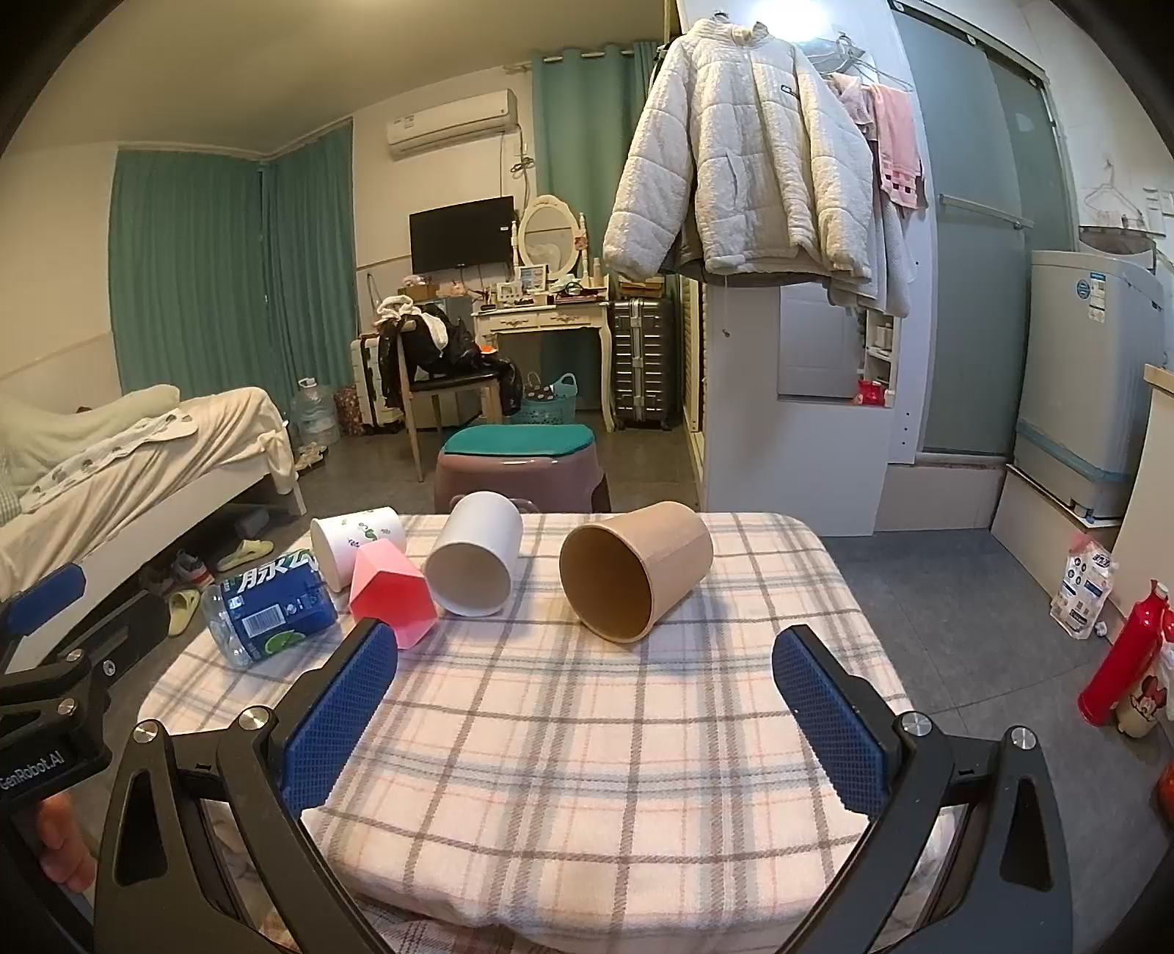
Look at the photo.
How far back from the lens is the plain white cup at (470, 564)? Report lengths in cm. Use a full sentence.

The range from the camera to the plain white cup at (470, 564) is 32.8 cm.

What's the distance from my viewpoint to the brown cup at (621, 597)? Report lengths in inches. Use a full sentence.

The range from the camera to the brown cup at (621, 597) is 13.8 in.

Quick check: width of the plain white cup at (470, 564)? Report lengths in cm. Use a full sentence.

The true width of the plain white cup at (470, 564) is 6.4 cm.

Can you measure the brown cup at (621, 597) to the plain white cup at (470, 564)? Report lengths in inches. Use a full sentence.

A straight line from the brown cup at (621, 597) to the plain white cup at (470, 564) would be 4.7 in long.

